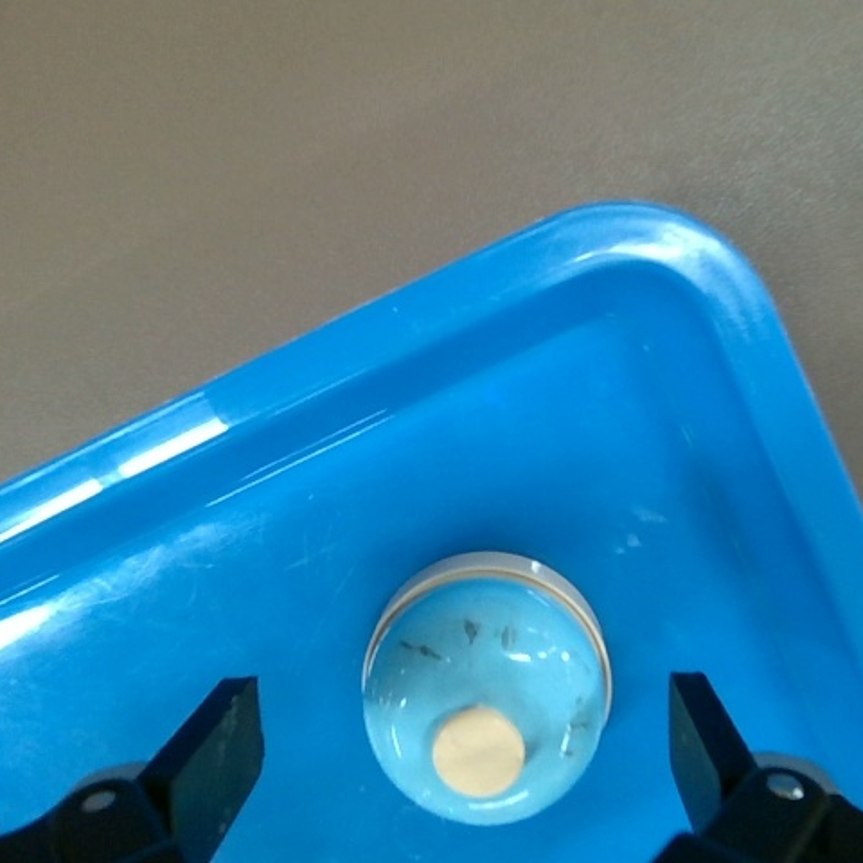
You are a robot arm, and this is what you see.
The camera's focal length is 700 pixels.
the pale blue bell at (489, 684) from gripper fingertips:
0.5 inches
